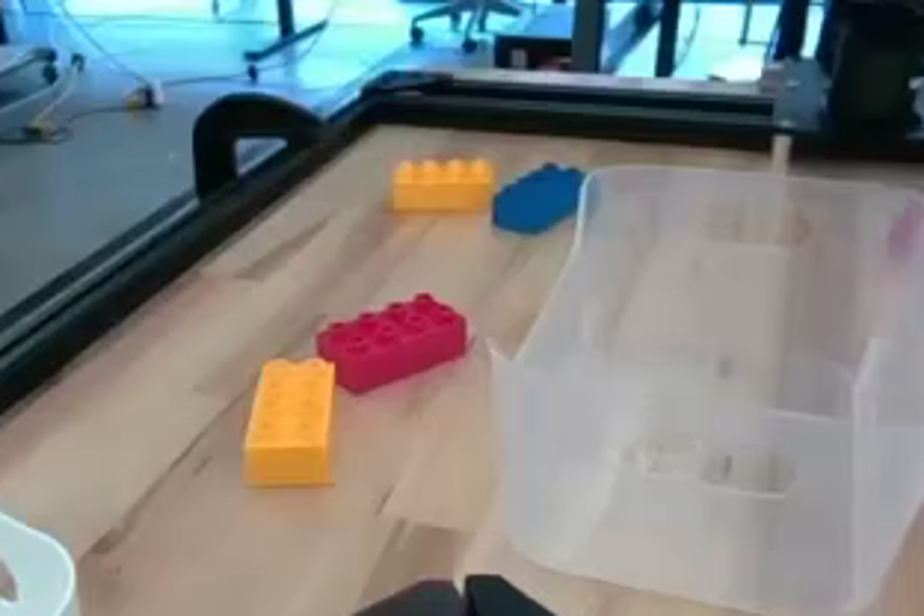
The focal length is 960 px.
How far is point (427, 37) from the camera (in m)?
4.199
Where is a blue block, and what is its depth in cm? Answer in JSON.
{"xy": [540, 196], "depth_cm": 58.8}
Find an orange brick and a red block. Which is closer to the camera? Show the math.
Orange brick: at (288, 427), depth: about 37.9 cm
Red block: at (395, 342), depth: about 43.9 cm
Compare the depths: 37.9 < 43.9
Answer: orange brick
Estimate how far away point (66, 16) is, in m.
4.638
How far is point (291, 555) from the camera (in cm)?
34.5
